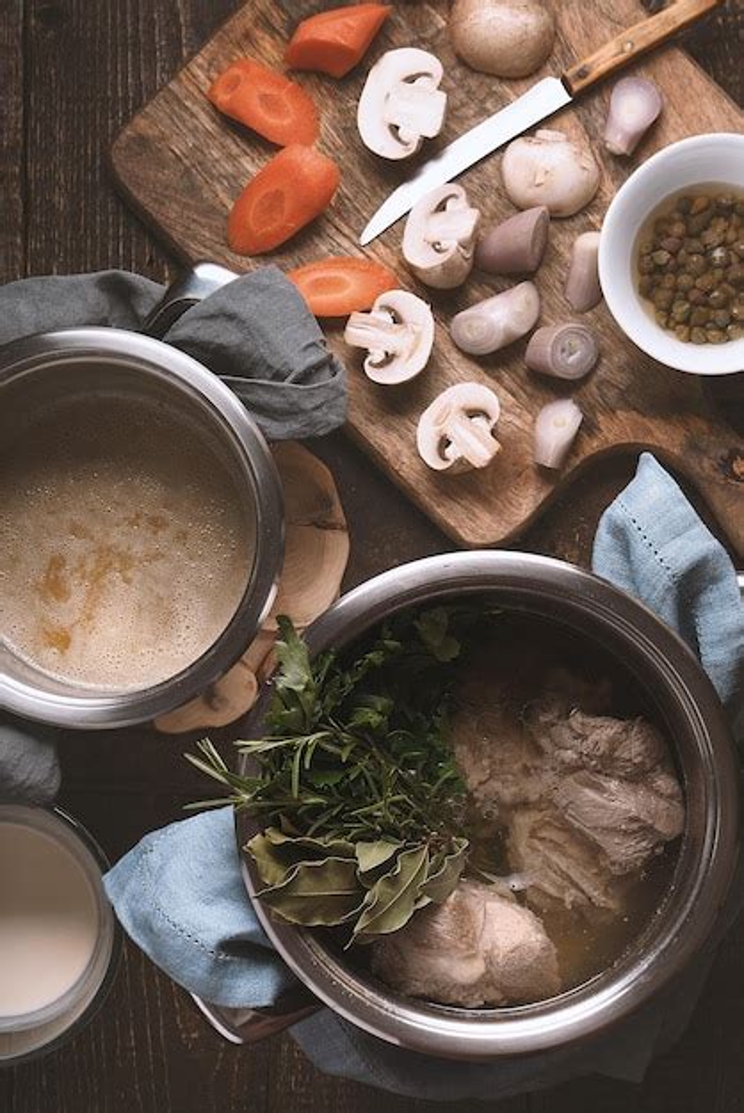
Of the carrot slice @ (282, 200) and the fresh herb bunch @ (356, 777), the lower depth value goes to the fresh herb bunch.
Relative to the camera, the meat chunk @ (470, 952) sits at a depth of 94 cm.
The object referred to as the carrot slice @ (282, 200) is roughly 6 cm long.
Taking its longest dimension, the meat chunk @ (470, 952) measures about 7 cm.
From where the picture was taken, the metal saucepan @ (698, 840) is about 93 cm away.
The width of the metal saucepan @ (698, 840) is 20 cm.
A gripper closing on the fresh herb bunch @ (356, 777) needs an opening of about 11 cm.
